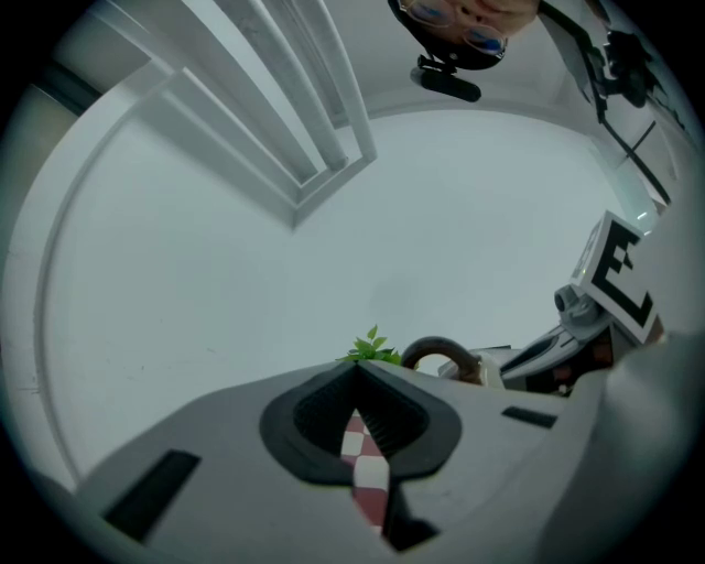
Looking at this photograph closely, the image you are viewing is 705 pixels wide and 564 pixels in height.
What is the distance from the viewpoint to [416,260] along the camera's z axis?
2.111ft

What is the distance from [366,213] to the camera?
739mm

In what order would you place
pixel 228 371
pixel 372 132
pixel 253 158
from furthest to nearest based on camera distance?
pixel 372 132
pixel 253 158
pixel 228 371

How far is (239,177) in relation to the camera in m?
0.515

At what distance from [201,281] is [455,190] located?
1031 mm

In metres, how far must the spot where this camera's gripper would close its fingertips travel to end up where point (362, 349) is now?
0.364

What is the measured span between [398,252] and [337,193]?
17.64 inches

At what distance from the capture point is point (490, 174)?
57.0cm

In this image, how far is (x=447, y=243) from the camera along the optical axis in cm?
61.1

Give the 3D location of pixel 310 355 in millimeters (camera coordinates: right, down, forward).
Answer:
(-201, 356, 736)

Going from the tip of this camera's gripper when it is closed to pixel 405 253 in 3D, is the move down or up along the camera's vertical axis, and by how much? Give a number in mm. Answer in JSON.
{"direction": "up", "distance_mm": 160}

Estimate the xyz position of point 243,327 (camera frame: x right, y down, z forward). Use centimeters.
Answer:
(-41.9, 18.4, 56.6)

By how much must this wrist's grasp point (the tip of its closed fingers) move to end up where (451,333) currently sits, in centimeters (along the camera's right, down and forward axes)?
(36.5, 14.9, 45.6)

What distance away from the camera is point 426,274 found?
0.624 metres

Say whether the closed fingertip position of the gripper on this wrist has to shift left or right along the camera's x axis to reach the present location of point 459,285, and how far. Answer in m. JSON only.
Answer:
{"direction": "right", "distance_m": 0.403}

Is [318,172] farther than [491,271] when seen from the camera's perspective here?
Yes

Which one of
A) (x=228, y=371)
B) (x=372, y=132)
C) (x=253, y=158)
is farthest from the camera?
(x=372, y=132)

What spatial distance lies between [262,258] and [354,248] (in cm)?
40.3

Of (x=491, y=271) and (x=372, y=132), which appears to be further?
(x=372, y=132)

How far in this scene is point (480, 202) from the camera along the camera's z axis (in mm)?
580

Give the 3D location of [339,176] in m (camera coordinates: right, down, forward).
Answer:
(-0.070, -0.558, 0.817)

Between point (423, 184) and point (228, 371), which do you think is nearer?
point (228, 371)

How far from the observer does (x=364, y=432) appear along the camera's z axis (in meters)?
0.367

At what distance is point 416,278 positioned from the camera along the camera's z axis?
635mm

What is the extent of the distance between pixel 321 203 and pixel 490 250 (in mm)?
821

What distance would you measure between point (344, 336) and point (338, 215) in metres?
0.567

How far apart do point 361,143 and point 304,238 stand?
56.1cm
